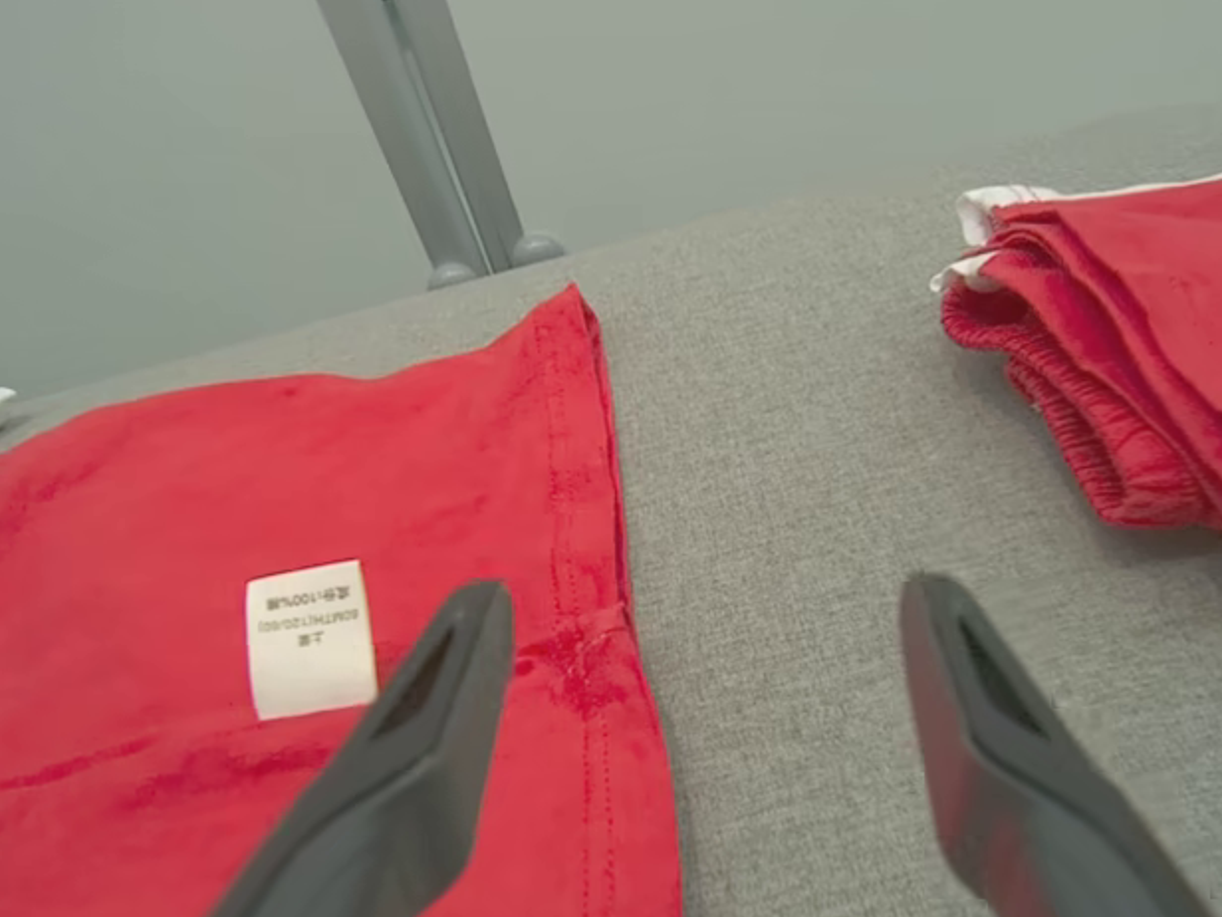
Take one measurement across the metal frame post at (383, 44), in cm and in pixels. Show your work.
Actual size ≈ 7.1 cm
Edges: (344, 61), (450, 17)
Size in the image = √((450 - 344)² + (61 - 17)²) = 115 px
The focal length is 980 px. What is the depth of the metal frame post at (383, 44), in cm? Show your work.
Depth = focal length · actual size / size in the image = 980 · 7.1 / 115 = 60.5 cm
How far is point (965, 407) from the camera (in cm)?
27.2
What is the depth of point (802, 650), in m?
0.22
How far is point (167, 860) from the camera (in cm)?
20.0
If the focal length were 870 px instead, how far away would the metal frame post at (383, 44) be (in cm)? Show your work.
Depth = focal length · actual size / size in the image = 870 · 7.1 / 115 = 53.7 cm
